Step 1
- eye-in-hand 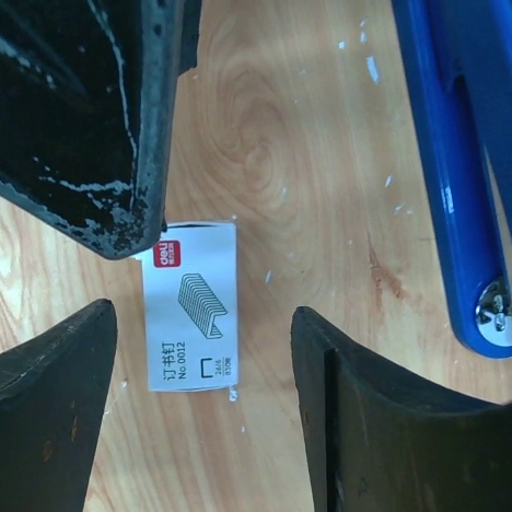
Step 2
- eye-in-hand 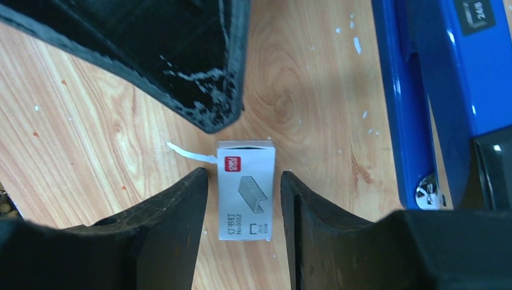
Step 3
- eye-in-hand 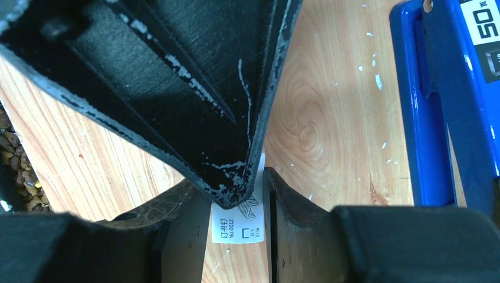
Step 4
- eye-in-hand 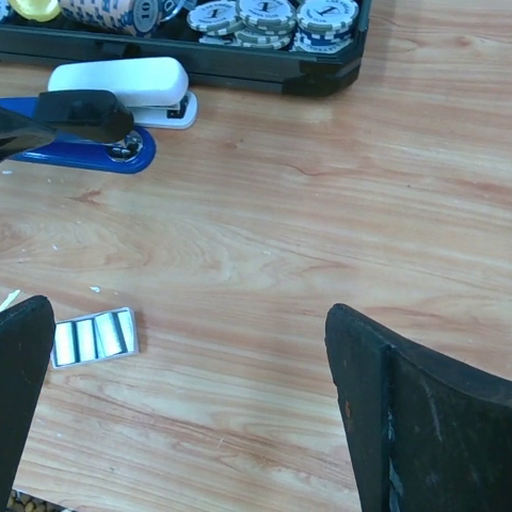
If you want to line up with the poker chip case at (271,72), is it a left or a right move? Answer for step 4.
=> right
